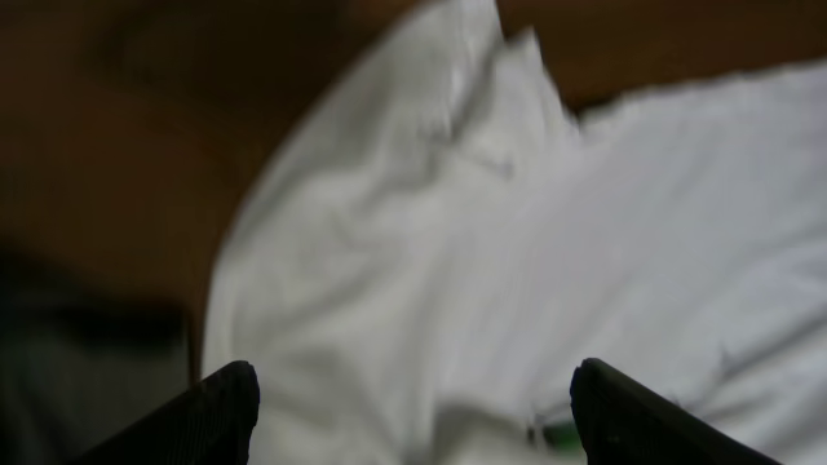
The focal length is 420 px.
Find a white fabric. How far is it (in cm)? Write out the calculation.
Position in the image: (478, 240)
Endpoints: (514, 40), (514, 425)
Apparent size = 425 - 40 = 385 px
Physical size ≈ 24.4 cm
Distance = focal length * physical size / apparent size = 420 * 24.4 / 385 = 26.6 cm
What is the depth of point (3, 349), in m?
0.181
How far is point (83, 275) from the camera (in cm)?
21.3
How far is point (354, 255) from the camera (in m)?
0.243
